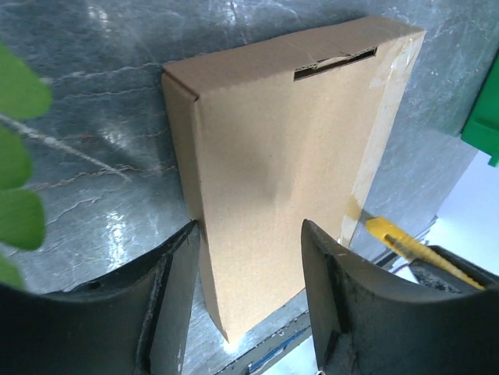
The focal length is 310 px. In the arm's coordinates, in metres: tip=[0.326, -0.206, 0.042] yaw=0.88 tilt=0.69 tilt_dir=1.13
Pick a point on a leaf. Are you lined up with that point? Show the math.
Leaf: pixel (21, 208)
Where the gripper would land if it went straight down: (244, 223)
Offset right in the image ~ -0.078 m
Offset up in the image ~ 0.034 m
Image right, in the arm's axes = (cos(yaw), sin(yaw)) = (cos(0.88), sin(0.88)) = (0.637, 0.771)
Image up, in the arm's axes = (-sin(yaw), cos(yaw)) = (-0.771, 0.637)
Move = offset right * image right + offset up * image up = -0.078 * (0.637, 0.771) + 0.034 * (-0.771, 0.637) = (-0.076, -0.038) m
Target = tip + move = (0.326, -0.206) + (-0.076, -0.038) = (0.250, -0.244) m
Distance to move = sqrt((-0.076)**2 + (-0.038)**2) = 0.085 m
Lined up (within 0.02 m)? 0.085 >= 0.02, so no
